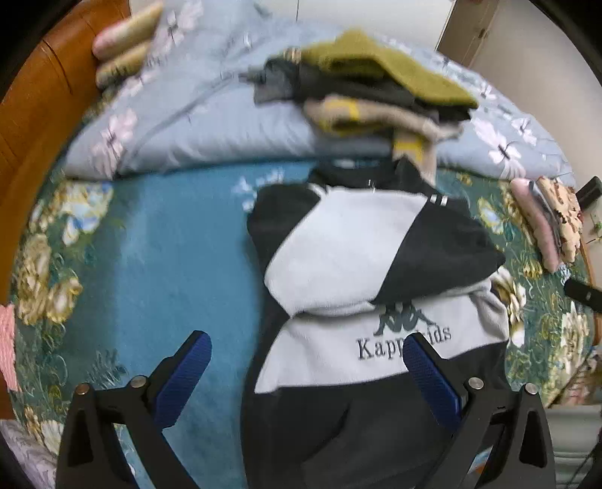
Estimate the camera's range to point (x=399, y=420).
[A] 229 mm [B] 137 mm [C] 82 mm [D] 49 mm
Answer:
A
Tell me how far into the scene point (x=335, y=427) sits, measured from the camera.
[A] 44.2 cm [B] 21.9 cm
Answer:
B
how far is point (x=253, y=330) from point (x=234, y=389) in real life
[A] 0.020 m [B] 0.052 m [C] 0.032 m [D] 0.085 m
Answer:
D
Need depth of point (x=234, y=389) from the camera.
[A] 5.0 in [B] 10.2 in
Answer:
B
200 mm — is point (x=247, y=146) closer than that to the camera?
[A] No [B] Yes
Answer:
A
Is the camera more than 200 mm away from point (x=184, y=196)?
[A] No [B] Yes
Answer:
B
